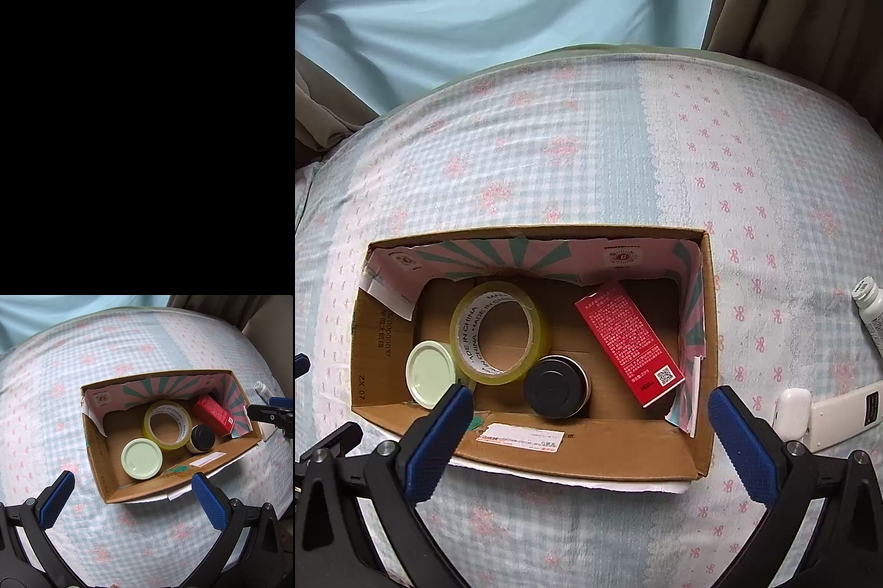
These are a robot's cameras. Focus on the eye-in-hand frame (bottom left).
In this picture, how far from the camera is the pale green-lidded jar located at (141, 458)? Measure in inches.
9.2in

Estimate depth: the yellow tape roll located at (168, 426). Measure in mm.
296mm

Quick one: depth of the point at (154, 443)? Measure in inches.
9.5in

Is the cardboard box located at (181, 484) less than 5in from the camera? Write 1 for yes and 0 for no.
0

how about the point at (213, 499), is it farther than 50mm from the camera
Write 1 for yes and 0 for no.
1

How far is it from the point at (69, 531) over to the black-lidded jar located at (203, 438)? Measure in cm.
34.0cm

